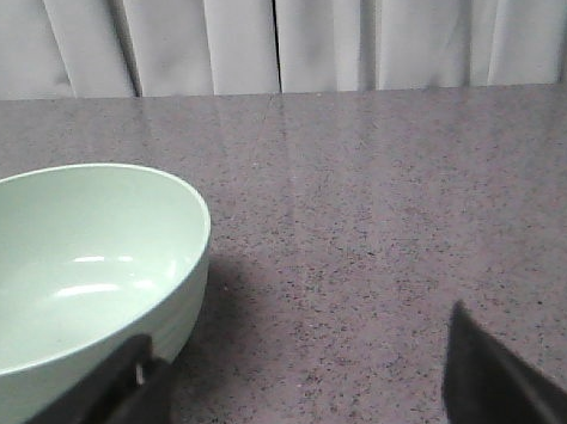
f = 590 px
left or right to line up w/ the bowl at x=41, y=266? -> left
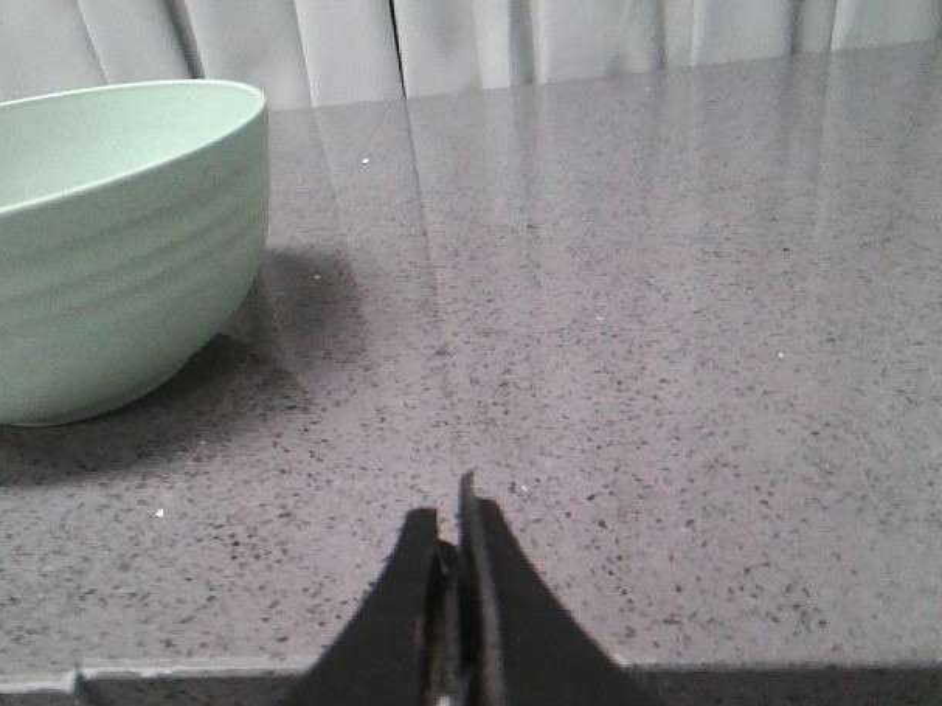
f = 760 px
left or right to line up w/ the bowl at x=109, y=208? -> left
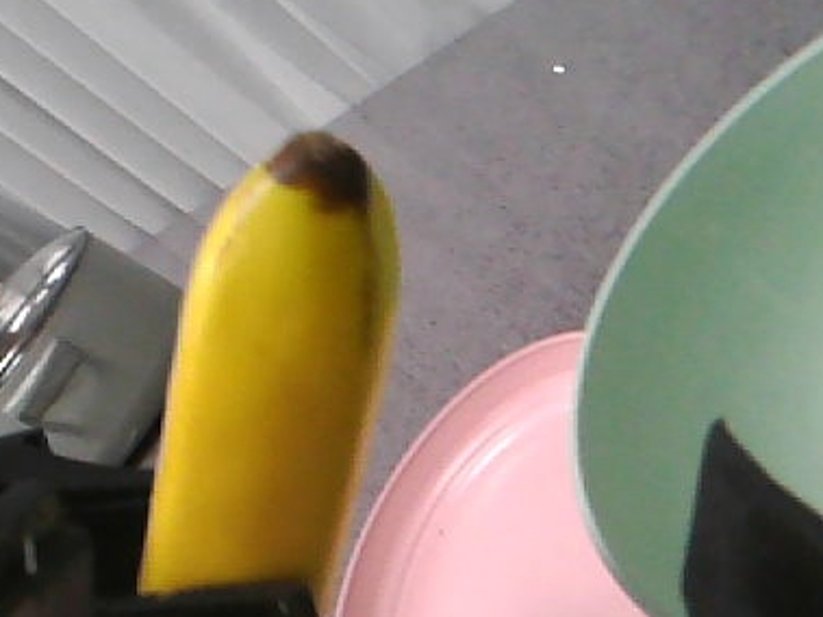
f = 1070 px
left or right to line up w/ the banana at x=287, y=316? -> left
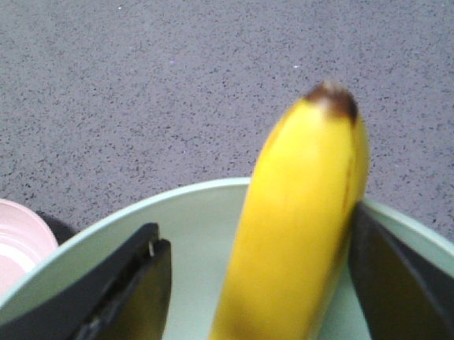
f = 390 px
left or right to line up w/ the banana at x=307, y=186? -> right
